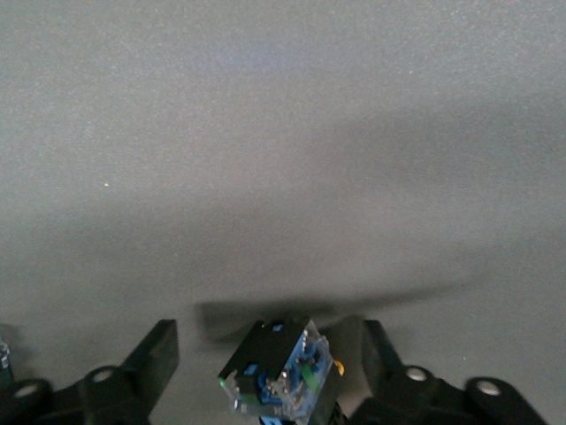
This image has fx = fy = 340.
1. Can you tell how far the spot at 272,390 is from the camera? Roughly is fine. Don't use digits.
twelve centimetres
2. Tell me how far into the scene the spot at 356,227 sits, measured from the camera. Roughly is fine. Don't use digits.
fourteen centimetres
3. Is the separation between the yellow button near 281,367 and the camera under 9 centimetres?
no
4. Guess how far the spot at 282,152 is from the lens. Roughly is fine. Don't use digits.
fourteen centimetres
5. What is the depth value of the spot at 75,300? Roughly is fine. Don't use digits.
sixteen centimetres
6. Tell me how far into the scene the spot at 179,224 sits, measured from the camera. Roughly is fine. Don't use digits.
fifteen centimetres
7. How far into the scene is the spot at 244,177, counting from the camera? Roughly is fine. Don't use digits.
fourteen centimetres
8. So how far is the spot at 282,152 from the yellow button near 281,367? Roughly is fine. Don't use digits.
eight centimetres
